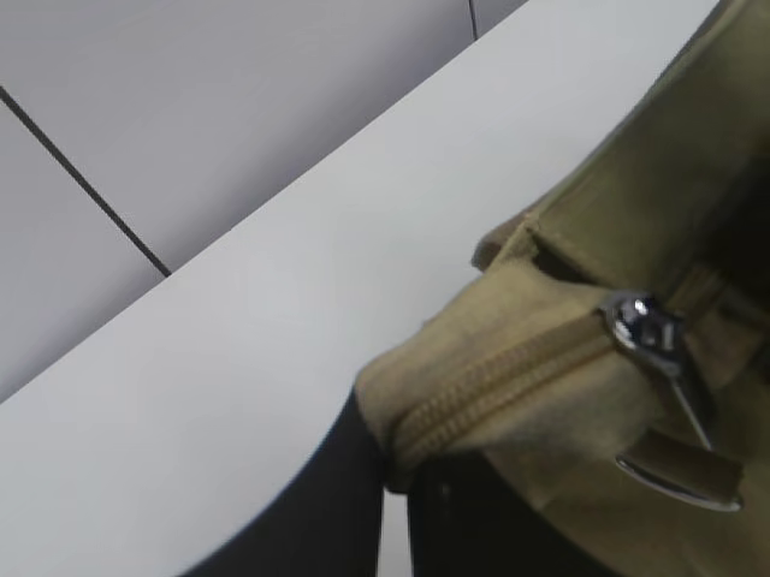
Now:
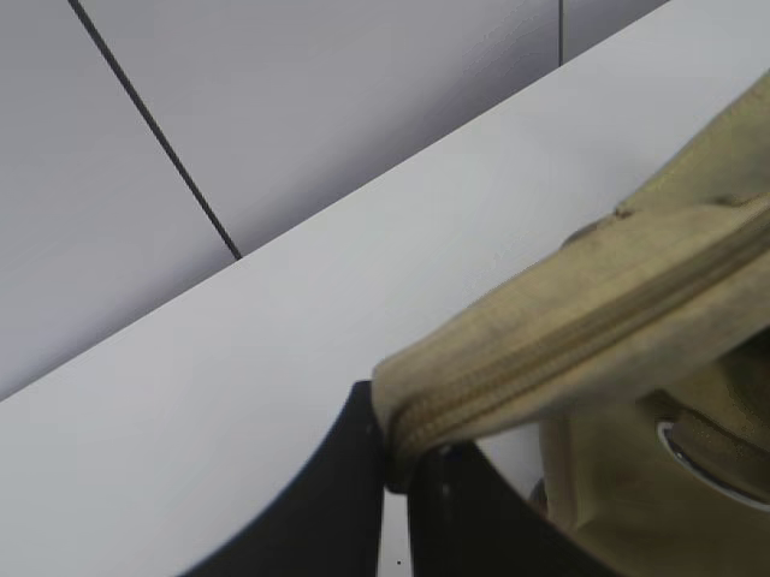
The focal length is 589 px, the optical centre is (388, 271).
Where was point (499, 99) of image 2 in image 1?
[419, 82]
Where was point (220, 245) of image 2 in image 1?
[146, 265]
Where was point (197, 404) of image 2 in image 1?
[135, 434]
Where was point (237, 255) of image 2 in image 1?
[165, 271]
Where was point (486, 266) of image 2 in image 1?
[420, 252]
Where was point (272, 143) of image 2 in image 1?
[185, 151]
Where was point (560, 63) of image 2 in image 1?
[475, 39]
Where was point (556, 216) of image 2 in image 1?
[483, 194]
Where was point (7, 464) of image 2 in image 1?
out of view
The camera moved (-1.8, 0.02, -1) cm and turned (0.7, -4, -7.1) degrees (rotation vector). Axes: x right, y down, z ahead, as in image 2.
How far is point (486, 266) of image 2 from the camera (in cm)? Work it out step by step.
Match in image 1: (420, 252)
Lens distortion: small
Without the rotation = (420, 252) rotated by (-0.7, 4, 7.1) degrees = (463, 266)
Parallax in x = 463 − 486 = -23 px
Pixels from centre = 463 − 388 = 75 px
Depth = (focal length × move right − pixels from centre × move ahead) ÷ parallax = (589 × (-1.8) − 75 × (-1)) ÷ (-23) = (-1060.2 − (-75)) ÷ (-23) = -985.2 ÷ (-23) = 42.8 cm
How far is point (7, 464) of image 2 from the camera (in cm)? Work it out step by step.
Match in image 1: out of view, so can't triangulate
Depth by eye ≈ 40.4 cm
